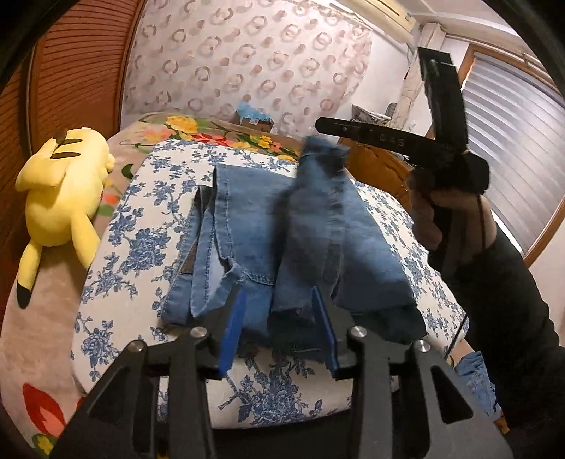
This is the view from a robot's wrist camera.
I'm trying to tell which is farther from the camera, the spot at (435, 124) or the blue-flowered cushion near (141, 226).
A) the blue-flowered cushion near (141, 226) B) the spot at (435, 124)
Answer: A
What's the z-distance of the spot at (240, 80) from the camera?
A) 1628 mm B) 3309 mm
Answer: A
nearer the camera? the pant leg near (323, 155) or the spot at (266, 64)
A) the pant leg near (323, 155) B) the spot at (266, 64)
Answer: A
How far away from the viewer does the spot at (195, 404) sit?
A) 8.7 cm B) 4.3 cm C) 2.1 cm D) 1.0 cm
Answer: B
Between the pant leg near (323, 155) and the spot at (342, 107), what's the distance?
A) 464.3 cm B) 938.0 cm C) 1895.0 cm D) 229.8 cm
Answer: D
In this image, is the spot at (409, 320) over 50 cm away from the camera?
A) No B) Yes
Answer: A
